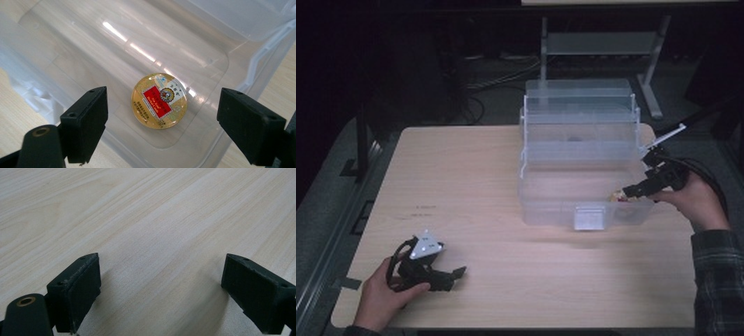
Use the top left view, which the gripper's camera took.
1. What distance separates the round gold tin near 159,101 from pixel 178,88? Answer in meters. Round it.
0.03
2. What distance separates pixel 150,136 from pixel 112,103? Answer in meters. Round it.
0.07
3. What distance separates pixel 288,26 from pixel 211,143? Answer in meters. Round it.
0.22
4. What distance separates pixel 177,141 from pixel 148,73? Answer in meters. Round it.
0.10
